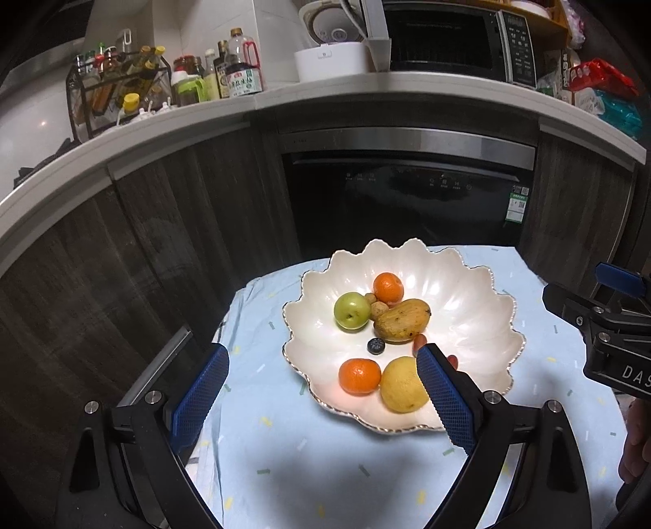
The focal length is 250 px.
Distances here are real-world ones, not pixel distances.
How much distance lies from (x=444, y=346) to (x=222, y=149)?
1.769 ft

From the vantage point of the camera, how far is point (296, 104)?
0.466 meters

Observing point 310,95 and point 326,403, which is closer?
point 326,403

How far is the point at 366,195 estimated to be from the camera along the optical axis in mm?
554

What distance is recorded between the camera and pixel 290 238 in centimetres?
72.6

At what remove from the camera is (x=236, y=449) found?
0.214 m

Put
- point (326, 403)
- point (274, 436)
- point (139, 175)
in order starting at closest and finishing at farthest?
point (326, 403) → point (274, 436) → point (139, 175)

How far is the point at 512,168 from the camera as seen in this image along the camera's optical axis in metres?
0.362

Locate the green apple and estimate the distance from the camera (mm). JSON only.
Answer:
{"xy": [350, 310], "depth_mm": 306}

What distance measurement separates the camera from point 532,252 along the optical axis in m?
0.436

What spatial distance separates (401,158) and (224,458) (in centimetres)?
58.4

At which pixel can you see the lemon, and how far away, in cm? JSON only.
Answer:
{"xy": [403, 385], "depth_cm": 20.6}

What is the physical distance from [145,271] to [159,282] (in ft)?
0.128

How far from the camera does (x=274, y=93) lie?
43.6cm

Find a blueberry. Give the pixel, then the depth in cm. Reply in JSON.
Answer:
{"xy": [375, 346], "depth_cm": 29.0}

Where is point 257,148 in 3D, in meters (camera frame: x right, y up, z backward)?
(-0.160, 0.319, -0.549)

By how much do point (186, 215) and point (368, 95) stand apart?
42.7cm

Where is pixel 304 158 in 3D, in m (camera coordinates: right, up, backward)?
(-0.041, 0.285, -0.552)

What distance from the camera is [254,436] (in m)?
0.229

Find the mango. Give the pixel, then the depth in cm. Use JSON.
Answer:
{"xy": [403, 320], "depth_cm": 28.8}

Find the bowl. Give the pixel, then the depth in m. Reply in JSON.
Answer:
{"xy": [480, 293], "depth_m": 0.295}

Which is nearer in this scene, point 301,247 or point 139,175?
point 139,175
